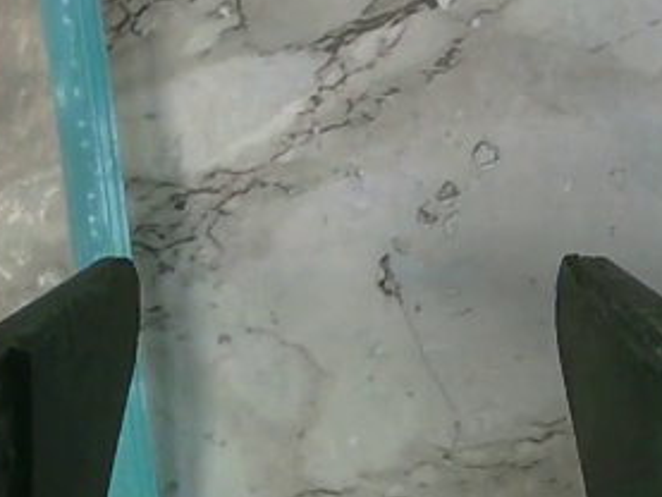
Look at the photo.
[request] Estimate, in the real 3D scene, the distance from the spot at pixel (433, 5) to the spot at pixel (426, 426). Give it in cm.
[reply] 9.3 centimetres
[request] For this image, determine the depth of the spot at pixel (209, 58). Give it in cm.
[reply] I'd say 22.5 centimetres.
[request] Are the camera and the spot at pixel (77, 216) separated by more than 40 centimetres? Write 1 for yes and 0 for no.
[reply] 0
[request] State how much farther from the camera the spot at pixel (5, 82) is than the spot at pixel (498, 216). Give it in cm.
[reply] The spot at pixel (5, 82) is 5.2 centimetres farther back.
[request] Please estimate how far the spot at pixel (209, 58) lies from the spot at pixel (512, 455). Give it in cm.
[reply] Approximately 11.5 centimetres.
